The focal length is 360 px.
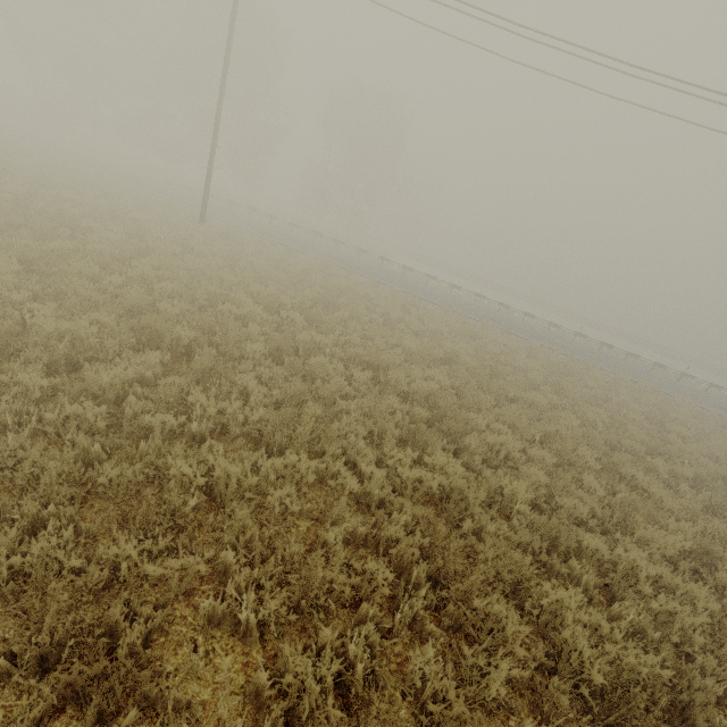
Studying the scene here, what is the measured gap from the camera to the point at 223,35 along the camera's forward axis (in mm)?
34000

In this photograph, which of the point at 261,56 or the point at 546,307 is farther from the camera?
the point at 546,307

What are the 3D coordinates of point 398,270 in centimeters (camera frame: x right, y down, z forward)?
(299, -800, 3141)

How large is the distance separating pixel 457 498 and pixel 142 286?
8691mm

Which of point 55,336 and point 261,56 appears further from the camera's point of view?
point 261,56

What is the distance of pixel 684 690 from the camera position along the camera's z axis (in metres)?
3.62

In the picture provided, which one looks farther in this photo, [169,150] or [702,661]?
[169,150]

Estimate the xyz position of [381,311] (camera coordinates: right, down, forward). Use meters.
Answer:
(0.69, -2.02, 14.22)

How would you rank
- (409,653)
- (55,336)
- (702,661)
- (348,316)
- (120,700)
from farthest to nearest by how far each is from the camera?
(348,316)
(55,336)
(702,661)
(409,653)
(120,700)

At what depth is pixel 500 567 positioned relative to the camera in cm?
429

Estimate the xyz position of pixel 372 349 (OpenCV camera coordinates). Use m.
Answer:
(0.22, -0.37, 9.36)

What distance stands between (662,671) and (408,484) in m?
3.09

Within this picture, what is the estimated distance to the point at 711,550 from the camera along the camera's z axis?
645cm

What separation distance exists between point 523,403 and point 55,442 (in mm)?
10160

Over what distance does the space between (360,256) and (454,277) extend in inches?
1125

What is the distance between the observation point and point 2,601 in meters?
2.78

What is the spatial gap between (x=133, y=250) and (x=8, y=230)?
2667mm

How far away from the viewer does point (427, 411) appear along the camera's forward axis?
7.91 m

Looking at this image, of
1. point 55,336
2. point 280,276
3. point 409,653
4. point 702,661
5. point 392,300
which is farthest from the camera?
point 392,300

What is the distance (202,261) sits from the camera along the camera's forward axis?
12664 mm

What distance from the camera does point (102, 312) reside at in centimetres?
647
